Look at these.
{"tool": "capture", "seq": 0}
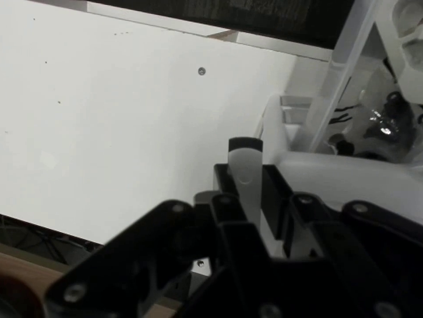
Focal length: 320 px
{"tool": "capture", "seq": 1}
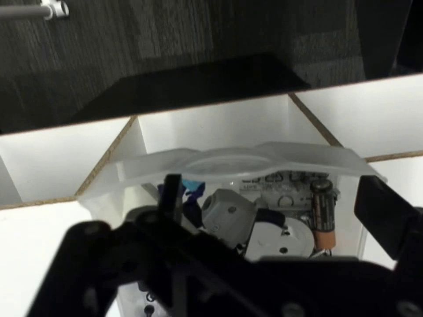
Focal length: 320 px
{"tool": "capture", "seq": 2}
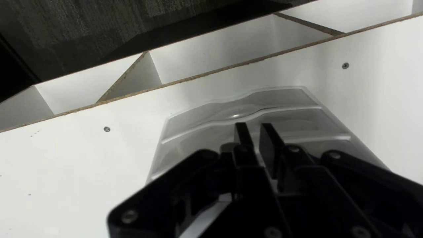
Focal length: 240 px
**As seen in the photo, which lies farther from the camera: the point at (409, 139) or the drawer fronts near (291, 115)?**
the point at (409, 139)

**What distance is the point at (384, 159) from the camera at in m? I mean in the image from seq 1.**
0.331 m

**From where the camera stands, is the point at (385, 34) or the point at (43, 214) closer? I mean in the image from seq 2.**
the point at (385, 34)

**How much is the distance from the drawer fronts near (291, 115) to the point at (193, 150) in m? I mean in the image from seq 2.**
0.095 m

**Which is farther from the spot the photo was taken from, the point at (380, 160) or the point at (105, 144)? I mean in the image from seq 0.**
the point at (105, 144)

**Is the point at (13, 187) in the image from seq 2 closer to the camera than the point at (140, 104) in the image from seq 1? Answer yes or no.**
yes

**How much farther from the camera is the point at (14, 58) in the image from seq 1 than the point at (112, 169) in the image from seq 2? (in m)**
0.720 m

